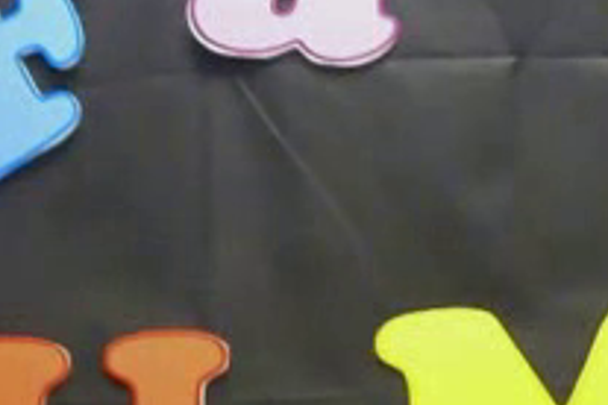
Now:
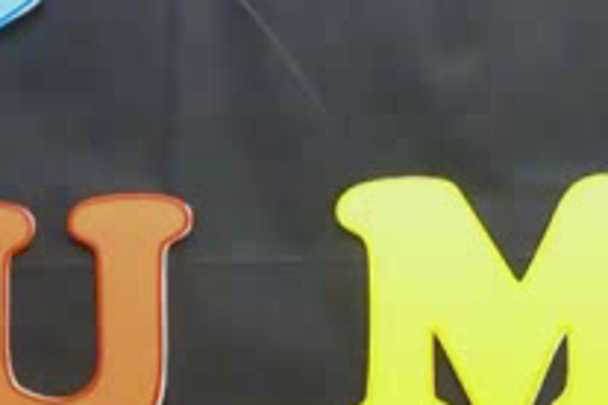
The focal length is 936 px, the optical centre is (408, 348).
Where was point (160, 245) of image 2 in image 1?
[197, 381]
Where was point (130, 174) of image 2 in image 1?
[166, 310]
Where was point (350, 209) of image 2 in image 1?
[389, 342]
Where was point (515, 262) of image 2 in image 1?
[556, 390]
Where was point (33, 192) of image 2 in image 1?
[68, 328]
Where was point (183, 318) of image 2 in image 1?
out of view
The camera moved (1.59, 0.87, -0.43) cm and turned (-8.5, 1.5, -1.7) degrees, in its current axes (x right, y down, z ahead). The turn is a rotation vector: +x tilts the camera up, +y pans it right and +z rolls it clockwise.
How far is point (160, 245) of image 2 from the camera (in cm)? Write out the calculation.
Same point in image 1: (197, 381)
Lens distortion: too large to triangulate
Estimated depth ≈ 85.7 cm
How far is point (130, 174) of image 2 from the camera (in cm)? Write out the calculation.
Same point in image 1: (166, 310)
Lens distortion: too large to triangulate
Estimated depth ≈ 85.7 cm
